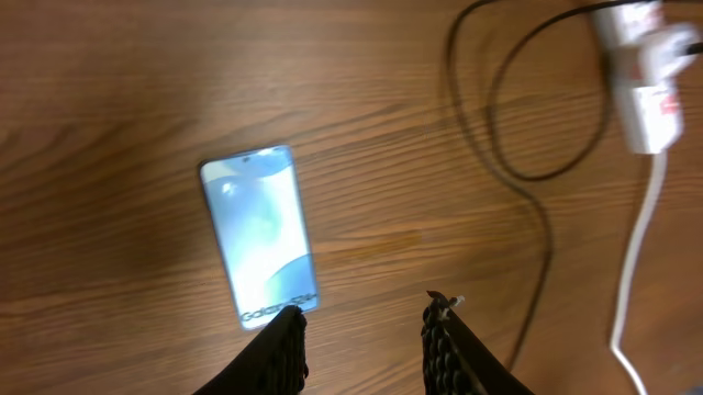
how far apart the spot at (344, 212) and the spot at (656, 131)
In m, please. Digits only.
0.410
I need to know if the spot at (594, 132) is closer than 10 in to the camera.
no
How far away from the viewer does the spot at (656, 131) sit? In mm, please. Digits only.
439
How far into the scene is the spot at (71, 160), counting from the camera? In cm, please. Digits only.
25.8
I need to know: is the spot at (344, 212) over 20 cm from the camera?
yes
